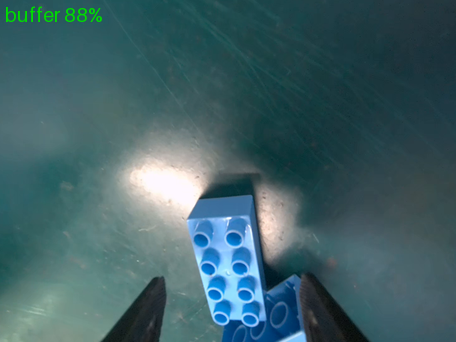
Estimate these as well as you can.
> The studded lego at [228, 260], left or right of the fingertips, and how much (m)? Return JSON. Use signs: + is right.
{"right_m": 0.003}
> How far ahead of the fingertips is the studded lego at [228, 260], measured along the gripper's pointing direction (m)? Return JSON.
{"result_m": 0.013}
